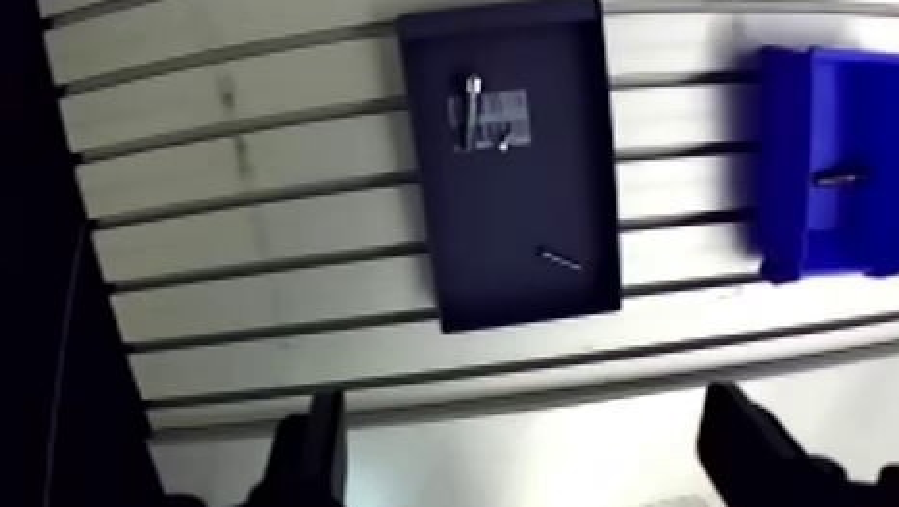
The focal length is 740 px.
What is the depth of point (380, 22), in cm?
44.1
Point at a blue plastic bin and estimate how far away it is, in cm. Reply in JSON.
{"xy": [886, 112], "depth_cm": 41.9}
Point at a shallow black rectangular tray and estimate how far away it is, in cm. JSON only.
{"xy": [518, 193], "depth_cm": 48.1}
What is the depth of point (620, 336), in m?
0.528
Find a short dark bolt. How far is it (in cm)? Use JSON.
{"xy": [836, 178], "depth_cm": 46.0}
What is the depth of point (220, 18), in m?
0.441
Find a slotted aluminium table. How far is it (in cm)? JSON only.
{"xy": [260, 201], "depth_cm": 49.6}
